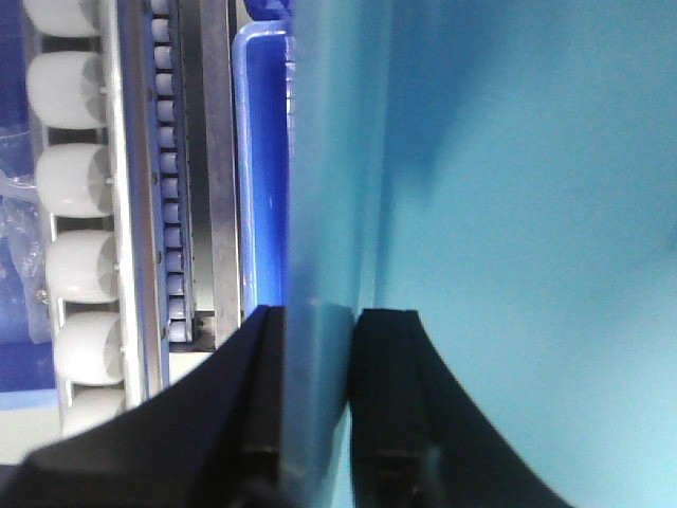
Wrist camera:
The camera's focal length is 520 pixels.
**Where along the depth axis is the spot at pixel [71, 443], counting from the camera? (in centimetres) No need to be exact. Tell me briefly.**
The spot at pixel [71, 443] sits 6 centimetres from the camera.

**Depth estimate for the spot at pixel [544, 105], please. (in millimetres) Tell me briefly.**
The spot at pixel [544, 105] appears at a camera distance of 161 millimetres.

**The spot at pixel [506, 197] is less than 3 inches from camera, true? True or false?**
False

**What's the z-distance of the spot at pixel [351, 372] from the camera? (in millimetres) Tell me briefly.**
From the lens, the spot at pixel [351, 372] is about 94 millimetres away.

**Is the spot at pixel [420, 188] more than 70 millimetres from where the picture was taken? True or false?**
True

